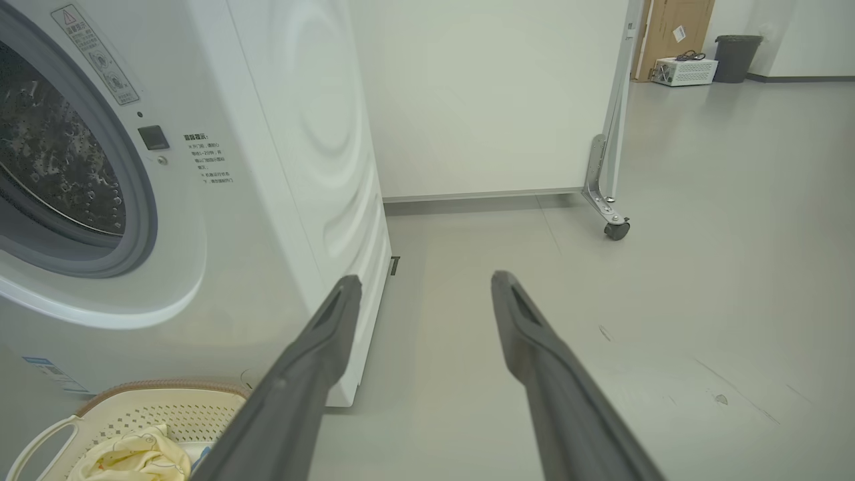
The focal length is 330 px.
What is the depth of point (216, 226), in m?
0.334
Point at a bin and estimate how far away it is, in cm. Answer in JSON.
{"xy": [735, 57], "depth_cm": 230.1}
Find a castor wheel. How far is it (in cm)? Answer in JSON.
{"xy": [616, 230], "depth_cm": 87.6}
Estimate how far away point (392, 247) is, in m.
0.956
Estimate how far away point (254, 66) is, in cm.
29.5
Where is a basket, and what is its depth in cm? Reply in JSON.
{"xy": [167, 404], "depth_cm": 48.3}
